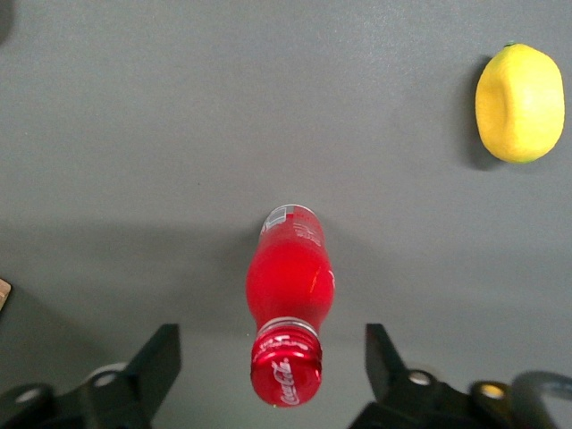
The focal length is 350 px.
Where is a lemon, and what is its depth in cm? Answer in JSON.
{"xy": [520, 104], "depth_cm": 23.5}
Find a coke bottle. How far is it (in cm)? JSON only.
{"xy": [289, 299], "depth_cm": 16.3}
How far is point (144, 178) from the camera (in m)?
0.290
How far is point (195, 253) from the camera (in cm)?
30.5
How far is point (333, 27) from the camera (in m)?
0.266
